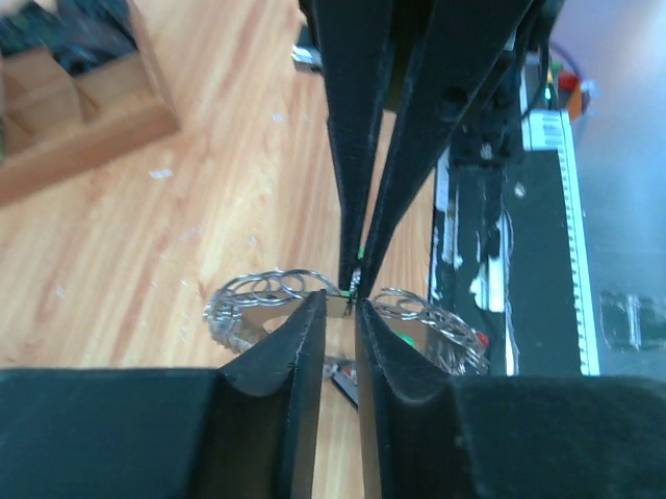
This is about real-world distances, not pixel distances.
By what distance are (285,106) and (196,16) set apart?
0.238 m

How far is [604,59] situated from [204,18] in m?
0.508

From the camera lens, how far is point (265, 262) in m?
0.382

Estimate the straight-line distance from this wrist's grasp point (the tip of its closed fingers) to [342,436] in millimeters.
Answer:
201

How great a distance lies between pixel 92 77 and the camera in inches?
18.12

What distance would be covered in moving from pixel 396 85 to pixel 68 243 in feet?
1.408

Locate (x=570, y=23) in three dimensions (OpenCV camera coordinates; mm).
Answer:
(273, -272, 474)

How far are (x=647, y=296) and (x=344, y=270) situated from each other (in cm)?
30.7

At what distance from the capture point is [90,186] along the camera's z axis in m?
0.449

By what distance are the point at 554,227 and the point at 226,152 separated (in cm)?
34.0

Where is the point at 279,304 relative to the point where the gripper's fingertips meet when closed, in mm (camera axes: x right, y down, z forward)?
(-27, 5, 39)

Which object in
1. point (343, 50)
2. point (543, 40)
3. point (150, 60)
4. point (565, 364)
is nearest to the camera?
point (343, 50)

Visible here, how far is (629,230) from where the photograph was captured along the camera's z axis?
35.2 cm

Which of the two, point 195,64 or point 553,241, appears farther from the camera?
point 195,64

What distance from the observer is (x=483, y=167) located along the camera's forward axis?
399mm

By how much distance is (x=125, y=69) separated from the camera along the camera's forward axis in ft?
1.537

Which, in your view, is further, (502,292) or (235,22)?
(235,22)

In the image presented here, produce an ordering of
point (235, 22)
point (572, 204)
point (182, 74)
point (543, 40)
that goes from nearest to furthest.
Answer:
point (543, 40)
point (572, 204)
point (182, 74)
point (235, 22)

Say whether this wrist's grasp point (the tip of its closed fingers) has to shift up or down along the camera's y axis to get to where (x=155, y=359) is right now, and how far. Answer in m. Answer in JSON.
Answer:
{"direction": "down", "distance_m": 0.074}

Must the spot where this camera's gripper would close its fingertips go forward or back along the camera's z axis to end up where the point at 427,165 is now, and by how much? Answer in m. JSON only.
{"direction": "back", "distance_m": 0.028}

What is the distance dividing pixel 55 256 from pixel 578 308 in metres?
0.496

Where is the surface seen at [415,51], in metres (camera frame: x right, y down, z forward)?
(0.019, -0.052, 0.103)

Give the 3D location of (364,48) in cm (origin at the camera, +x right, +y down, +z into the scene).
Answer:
(0.6, -5.1, 10.1)

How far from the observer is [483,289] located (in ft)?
1.137

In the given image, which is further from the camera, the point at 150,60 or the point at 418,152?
the point at 150,60

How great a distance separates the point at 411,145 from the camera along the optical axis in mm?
118

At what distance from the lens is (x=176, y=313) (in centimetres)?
37.0
